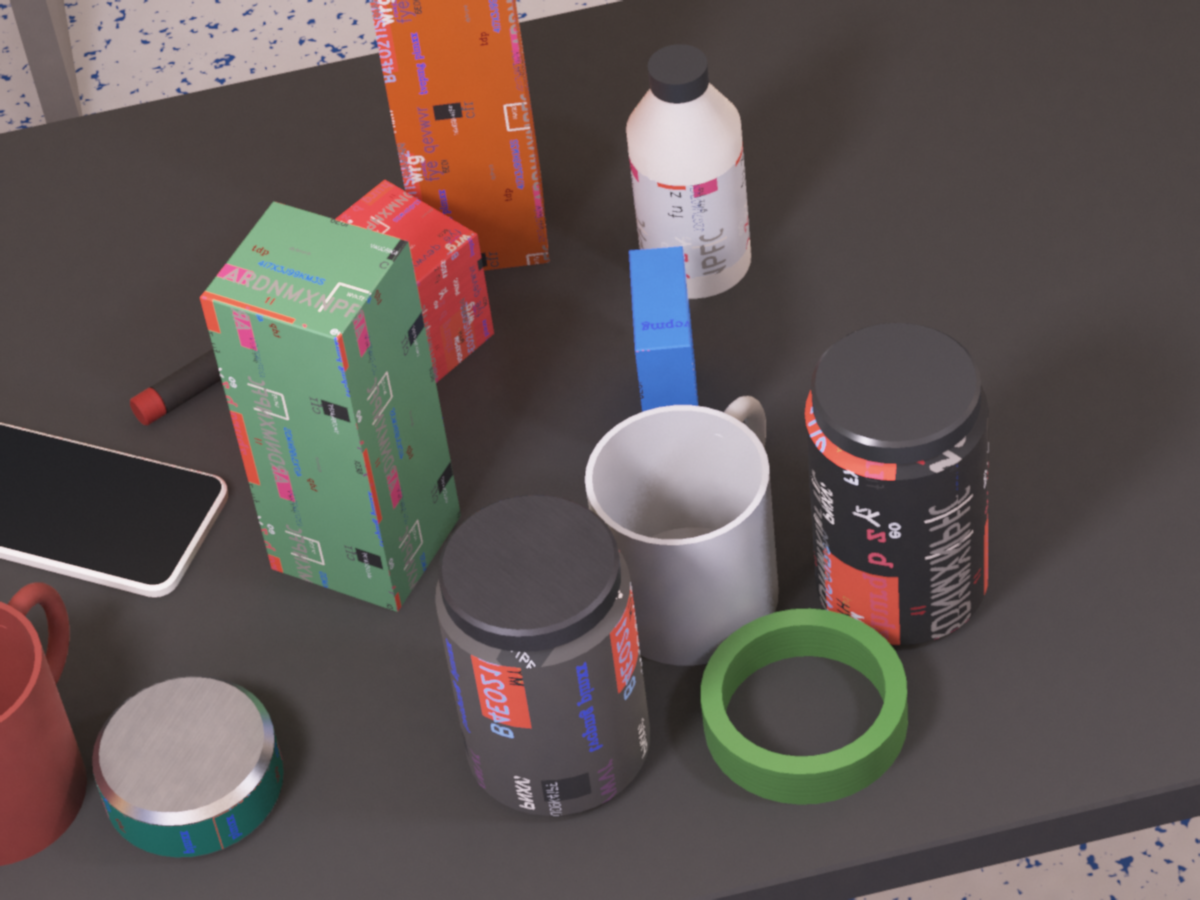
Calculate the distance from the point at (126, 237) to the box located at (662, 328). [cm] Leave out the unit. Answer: 36
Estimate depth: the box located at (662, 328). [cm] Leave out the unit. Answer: 154
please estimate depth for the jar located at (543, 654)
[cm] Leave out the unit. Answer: 138
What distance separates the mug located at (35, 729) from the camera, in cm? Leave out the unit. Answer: 143
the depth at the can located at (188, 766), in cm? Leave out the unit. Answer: 146
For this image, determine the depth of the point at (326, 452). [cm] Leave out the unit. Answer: 148
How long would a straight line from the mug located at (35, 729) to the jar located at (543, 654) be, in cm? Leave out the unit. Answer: 24
